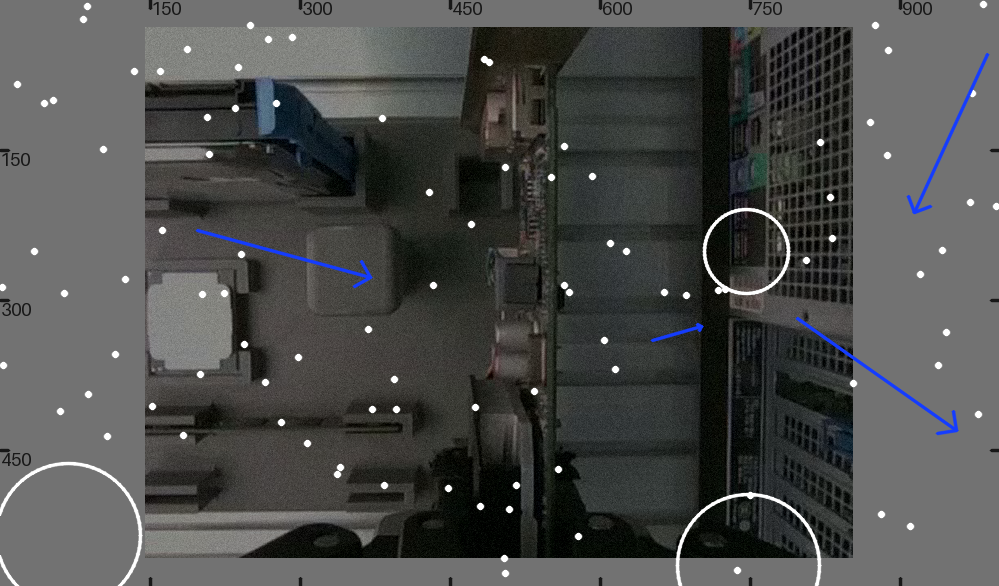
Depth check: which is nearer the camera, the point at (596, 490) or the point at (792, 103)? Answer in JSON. {"result": "point at (792, 103)"}
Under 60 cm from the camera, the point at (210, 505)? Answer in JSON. {"result": true}
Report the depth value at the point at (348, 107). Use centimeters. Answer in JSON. {"result_cm": 33.8}
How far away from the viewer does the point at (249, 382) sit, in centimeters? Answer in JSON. {"result_cm": 32.4}
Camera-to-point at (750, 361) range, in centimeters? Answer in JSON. {"result_cm": 33.8}
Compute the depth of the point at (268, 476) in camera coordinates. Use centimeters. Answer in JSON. {"result_cm": 33.9}
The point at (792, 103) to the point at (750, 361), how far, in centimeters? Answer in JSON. {"result_cm": 13.3}
